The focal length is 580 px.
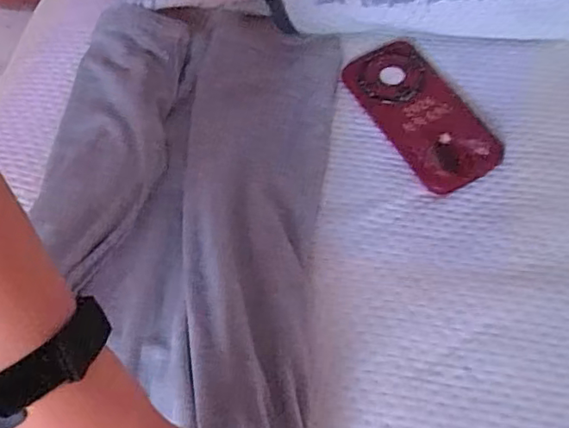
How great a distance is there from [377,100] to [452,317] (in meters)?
0.227

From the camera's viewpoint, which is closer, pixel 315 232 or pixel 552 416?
pixel 552 416

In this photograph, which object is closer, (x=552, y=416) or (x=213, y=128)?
(x=552, y=416)

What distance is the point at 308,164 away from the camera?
0.535 meters

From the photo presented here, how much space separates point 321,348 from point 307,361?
0.015 metres

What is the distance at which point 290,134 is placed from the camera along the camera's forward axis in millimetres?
549

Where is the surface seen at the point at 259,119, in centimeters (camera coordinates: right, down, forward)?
(-2.4, -9.0, 55.0)

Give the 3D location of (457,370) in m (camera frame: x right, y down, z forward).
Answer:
(0.129, 0.116, 0.430)

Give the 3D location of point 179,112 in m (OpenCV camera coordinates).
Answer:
(-0.099, -0.096, 0.546)

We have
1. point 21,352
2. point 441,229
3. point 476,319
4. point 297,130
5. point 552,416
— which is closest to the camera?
point 21,352

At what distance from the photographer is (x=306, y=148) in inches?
21.45

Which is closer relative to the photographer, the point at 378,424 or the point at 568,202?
the point at 378,424

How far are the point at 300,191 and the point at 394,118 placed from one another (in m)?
0.123

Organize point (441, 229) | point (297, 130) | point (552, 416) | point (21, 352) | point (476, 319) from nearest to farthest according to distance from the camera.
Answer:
point (21, 352)
point (552, 416)
point (476, 319)
point (441, 229)
point (297, 130)

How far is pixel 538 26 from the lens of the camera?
56.6 centimetres

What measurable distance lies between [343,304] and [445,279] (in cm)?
8.7

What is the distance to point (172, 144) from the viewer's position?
20.76 inches

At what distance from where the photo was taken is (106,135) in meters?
0.530

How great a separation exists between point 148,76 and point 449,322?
357 mm

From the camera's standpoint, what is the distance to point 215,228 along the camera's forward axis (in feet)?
1.621

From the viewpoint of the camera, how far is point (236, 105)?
0.553m

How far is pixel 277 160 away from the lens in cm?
52.9

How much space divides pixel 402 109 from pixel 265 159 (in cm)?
14.2
